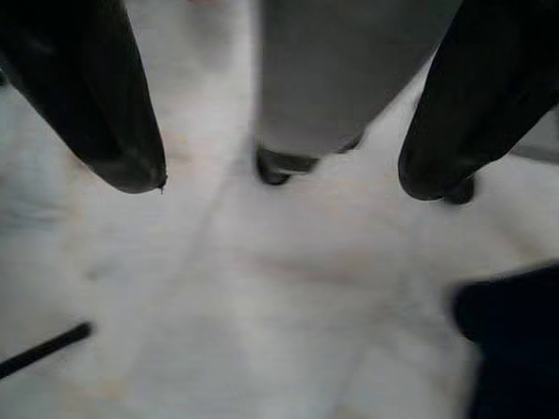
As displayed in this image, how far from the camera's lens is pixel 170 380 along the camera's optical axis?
1.781ft

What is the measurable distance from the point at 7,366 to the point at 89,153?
539mm

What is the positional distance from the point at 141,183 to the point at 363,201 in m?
0.52

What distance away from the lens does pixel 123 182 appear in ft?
0.30

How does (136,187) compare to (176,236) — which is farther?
(176,236)

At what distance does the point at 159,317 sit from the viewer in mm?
551

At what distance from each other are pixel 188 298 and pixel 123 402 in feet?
0.57

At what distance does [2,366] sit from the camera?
46.5 cm

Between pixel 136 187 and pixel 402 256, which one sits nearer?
pixel 136 187

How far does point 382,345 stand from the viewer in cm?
56.6

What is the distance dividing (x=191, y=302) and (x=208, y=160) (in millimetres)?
217

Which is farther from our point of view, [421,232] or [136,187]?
[421,232]

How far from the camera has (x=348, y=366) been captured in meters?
0.56

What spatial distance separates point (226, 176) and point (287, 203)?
0.10 meters

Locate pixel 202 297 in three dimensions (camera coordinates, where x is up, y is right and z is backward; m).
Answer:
(-0.131, -0.115, -0.557)

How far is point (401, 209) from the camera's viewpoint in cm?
58.8

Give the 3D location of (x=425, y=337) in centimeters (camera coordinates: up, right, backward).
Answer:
(-19.7, 22.5, -57.1)

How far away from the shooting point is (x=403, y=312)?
573 millimetres

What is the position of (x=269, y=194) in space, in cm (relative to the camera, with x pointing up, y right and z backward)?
(2.3, -1.6, -57.8)

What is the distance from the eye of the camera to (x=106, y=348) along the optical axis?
54.4 centimetres

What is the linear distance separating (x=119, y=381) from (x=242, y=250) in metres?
0.26
